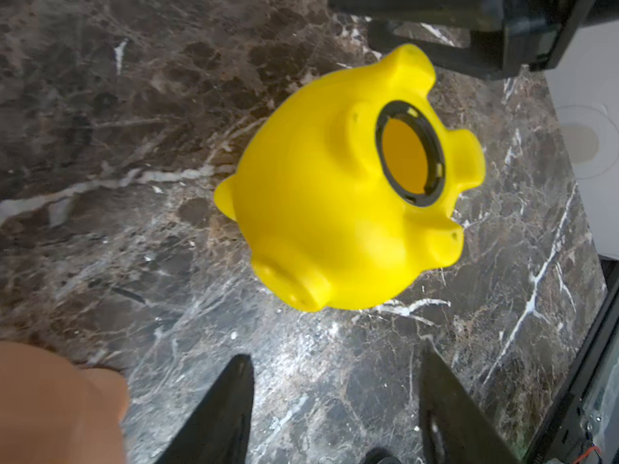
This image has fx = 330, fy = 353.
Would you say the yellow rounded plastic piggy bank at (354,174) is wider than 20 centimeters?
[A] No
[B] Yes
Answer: A
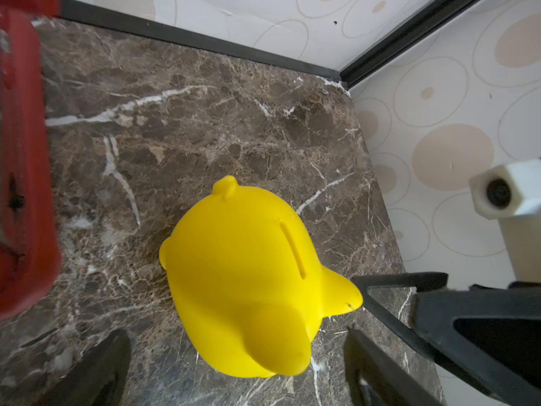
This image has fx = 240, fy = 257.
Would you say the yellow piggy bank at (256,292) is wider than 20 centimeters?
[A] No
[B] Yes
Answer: A
